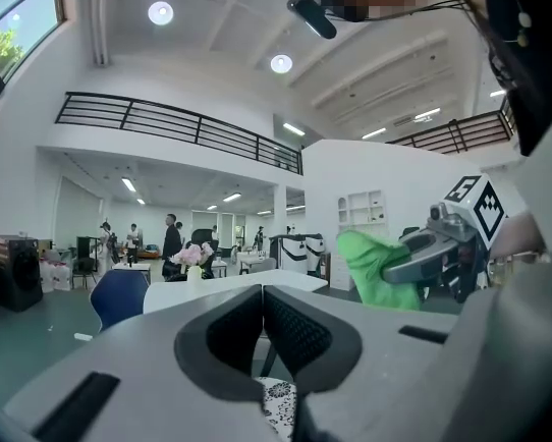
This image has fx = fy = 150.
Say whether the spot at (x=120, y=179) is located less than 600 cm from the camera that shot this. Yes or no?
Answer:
yes
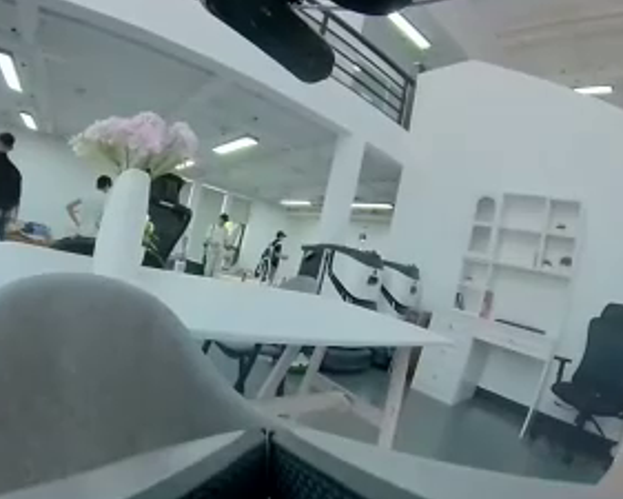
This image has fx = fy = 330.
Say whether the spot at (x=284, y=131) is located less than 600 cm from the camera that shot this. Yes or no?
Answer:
yes
